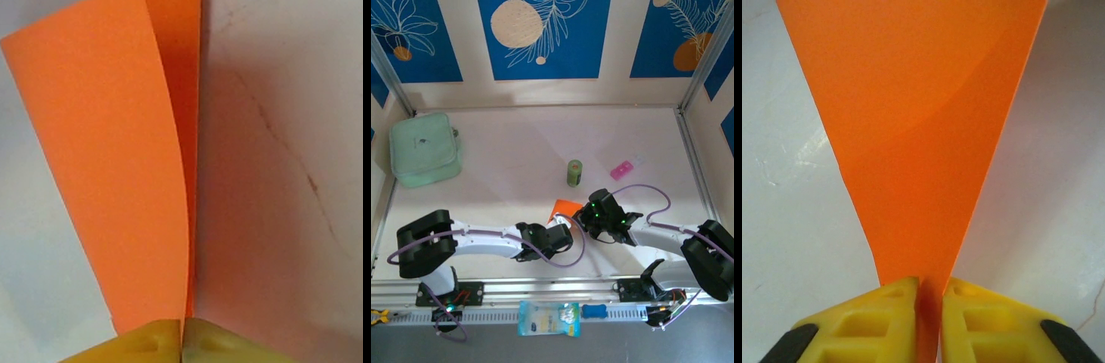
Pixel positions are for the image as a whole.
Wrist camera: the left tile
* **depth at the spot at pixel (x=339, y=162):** 8.8 cm
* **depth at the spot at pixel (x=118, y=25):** 11.2 cm
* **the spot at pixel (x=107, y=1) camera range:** 11.1 cm
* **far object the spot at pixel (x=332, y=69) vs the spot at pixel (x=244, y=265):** the spot at pixel (x=244, y=265)
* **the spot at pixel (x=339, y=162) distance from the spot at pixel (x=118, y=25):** 5.9 cm
